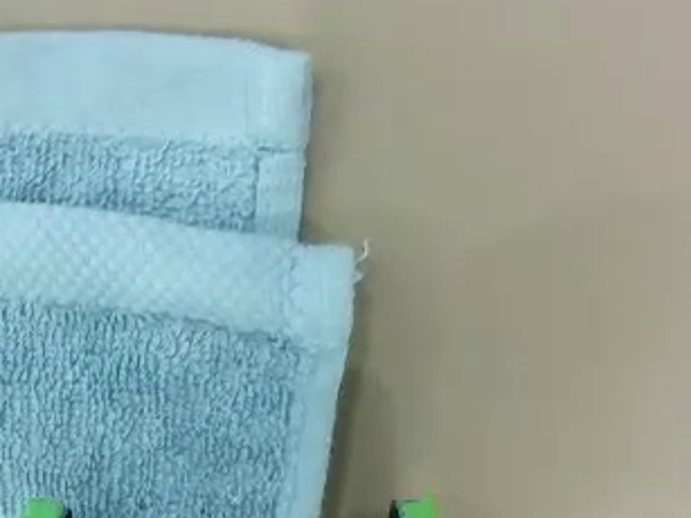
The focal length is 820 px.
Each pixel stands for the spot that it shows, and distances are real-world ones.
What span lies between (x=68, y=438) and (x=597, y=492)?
10.8 cm

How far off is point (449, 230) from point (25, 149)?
8.0 centimetres

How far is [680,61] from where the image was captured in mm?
144

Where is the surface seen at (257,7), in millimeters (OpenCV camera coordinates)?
(-15, -45, 141)

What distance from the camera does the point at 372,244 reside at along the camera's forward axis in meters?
0.15

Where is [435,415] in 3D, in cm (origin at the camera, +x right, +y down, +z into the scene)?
(1.8, 3.0, 15.5)

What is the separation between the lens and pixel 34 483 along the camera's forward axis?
0.15m

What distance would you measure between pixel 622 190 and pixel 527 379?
0.04 metres

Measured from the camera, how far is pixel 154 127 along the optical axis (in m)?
0.14

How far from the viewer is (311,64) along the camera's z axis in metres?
0.14

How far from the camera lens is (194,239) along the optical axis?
144 millimetres

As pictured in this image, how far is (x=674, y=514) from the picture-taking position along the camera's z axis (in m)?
0.16

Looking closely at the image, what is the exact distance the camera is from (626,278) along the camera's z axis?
0.15 m

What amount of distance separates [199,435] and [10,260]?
4.9 centimetres

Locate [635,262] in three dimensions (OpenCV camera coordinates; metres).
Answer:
(0.056, 0.000, 0.151)

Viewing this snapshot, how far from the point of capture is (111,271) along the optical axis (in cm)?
14.5

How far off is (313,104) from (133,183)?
3.6 cm

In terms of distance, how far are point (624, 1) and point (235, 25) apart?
0.07 metres
